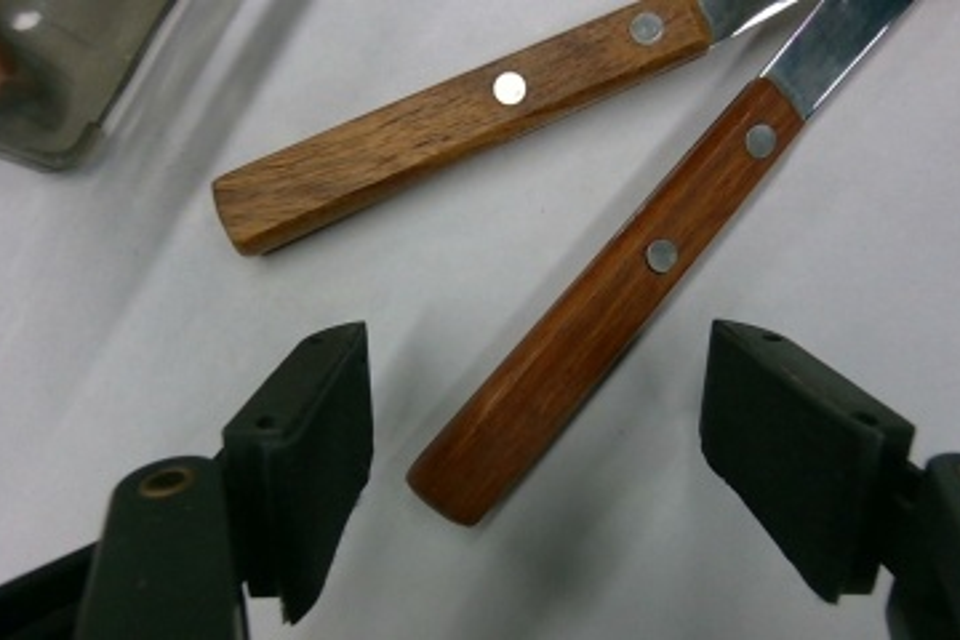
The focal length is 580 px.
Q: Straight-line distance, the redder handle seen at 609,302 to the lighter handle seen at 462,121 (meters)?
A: The redder handle seen at 609,302 and the lighter handle seen at 462,121 sit about 0.044 metres from each other.
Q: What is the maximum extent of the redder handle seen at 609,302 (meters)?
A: The span of the redder handle seen at 609,302 along its longest direction is 0.100 metres.
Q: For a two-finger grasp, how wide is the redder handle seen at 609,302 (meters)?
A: The real width of the redder handle seen at 609,302 is roughly 0.015 metres.
